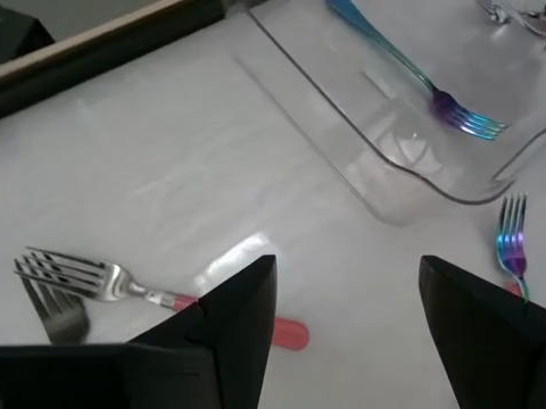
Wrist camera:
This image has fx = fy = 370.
If the gripper shifted slightly left, as seen from its camera, would its distance to the blue-handled fork at pixel <449, 102> become smaller or larger? larger
Which half of the photo would a careless crop have to discard to lose the blue-handled fork at pixel <449, 102>, right or left? right
Suppose a robot drags the black fork at pixel <50, 318> a little to the left. Relative to the image, is that toward the centre or away from the centre? away from the centre
